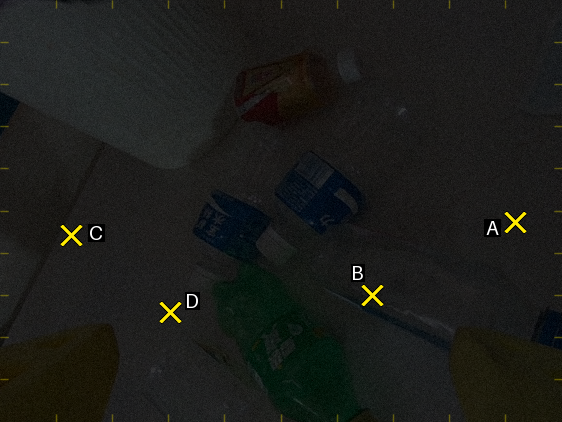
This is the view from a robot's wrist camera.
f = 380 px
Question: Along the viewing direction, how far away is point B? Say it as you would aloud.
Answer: Two hundred thirty-five millimetres.

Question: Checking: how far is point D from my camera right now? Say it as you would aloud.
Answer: Four hundred eight millimetres.

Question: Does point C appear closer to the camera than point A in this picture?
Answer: No.

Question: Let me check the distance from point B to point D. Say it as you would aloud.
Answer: Two hundred fifty-three millimetres.

